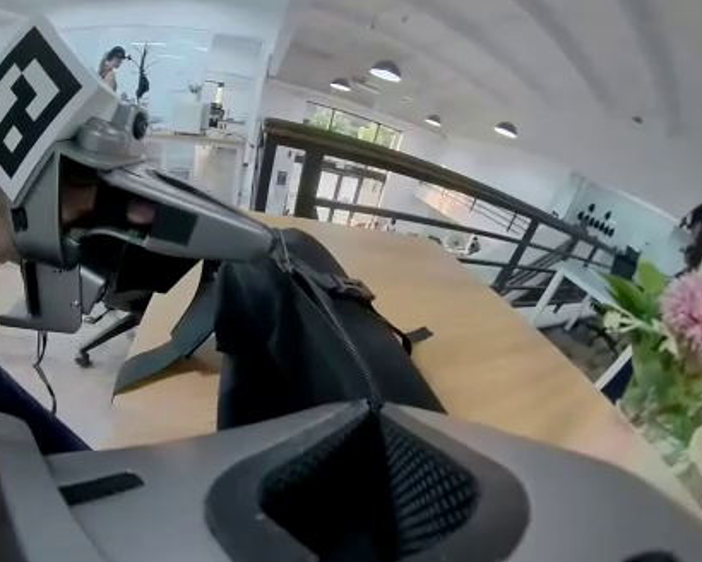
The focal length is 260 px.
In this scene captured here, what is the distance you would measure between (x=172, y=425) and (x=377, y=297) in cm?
38.5

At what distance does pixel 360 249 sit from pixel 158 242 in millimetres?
577

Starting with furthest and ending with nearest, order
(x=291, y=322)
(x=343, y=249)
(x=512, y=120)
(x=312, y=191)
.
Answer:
1. (x=512, y=120)
2. (x=312, y=191)
3. (x=343, y=249)
4. (x=291, y=322)

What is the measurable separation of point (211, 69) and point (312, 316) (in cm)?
536.1

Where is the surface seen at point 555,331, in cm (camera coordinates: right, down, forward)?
(202.7, 51.5, 210.1)

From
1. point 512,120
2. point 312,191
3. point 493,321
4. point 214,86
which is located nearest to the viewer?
point 493,321

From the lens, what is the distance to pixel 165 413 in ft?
0.71

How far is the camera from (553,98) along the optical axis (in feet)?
11.32

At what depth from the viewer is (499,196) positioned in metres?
1.13

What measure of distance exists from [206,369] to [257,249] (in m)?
0.20

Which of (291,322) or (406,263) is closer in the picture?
(291,322)

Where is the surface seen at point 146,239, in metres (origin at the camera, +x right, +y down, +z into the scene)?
(-0.107, -0.021, 0.117)

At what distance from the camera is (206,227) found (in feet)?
0.44

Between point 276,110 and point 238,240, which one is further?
point 276,110

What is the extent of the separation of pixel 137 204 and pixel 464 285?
2.249 ft

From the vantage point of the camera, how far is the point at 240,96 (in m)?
3.87

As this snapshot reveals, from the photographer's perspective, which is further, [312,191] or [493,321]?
[312,191]

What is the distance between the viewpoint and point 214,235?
0.14 metres

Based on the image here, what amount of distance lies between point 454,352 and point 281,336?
13.04 inches

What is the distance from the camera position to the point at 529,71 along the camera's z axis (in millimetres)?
3092

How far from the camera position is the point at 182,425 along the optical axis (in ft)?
0.69

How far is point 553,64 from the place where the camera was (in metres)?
2.65

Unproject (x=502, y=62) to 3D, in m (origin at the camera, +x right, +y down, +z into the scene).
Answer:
(2.549, -3.822, 3.209)
